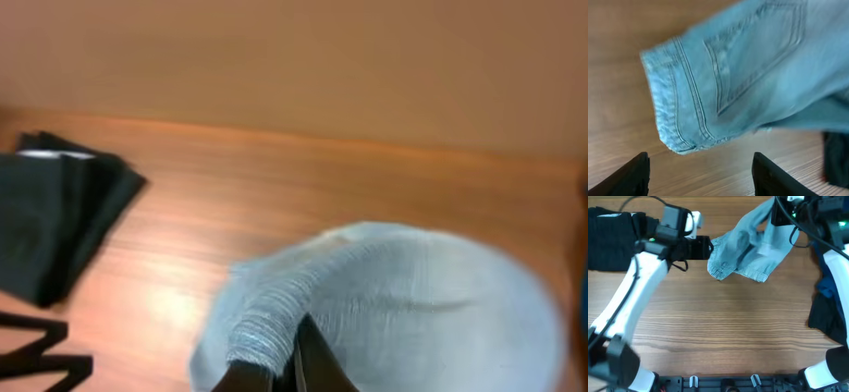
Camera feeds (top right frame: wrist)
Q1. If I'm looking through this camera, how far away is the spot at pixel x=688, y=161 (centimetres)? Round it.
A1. roughly 29 centimetres

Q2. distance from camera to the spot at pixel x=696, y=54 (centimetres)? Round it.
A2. roughly 29 centimetres

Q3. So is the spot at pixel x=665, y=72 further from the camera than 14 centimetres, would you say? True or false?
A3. true

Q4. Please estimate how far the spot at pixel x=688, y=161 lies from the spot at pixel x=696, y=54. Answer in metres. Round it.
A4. roughly 0.18 metres

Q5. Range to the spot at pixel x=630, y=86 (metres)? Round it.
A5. roughly 0.27 metres

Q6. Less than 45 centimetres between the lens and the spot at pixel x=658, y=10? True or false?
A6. true

